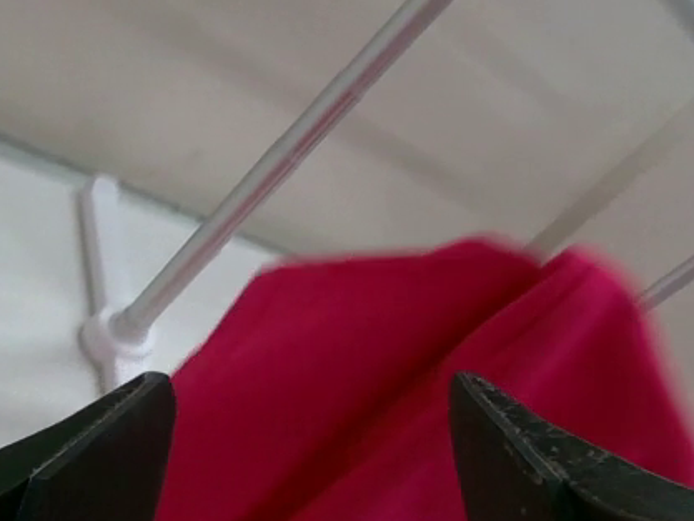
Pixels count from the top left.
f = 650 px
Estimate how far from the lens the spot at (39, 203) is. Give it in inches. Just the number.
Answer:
24.0
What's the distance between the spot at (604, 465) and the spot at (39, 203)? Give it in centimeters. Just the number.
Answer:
61.9
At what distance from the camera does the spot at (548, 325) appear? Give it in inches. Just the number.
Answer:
6.2
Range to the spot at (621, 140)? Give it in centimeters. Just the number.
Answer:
89.6
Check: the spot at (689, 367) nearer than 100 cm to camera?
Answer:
yes
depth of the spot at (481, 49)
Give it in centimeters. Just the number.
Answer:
72.6
